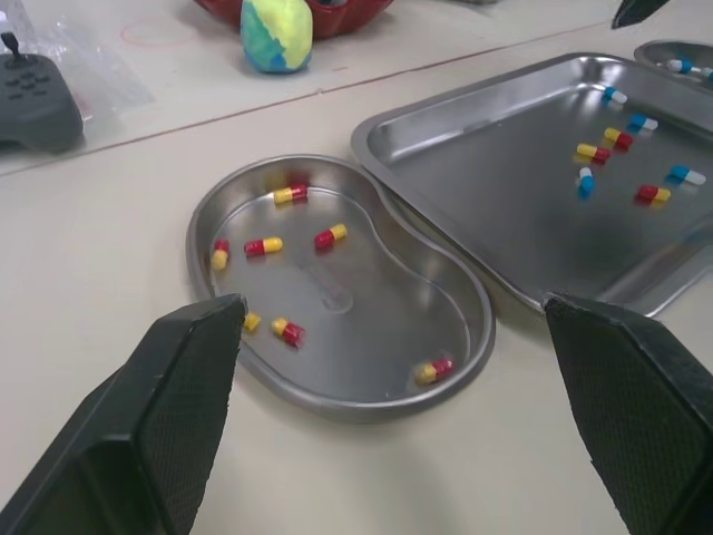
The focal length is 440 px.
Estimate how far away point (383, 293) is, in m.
0.224
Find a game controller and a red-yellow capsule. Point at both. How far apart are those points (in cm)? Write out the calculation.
Game controller: at (40, 117), depth: about 27.2 cm
Red-yellow capsule: at (325, 239), depth: about 24.7 cm
Gap across the image: about 19.9 cm
Depth gap = 27.2 - 24.7 = 2.5 cm
Distance = sqrt(gap across the image^2 + depth gap^2) = sqrt(19.9^2 + 2.5^2) = 20.1 cm
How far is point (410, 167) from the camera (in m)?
0.304
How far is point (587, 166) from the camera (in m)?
0.315
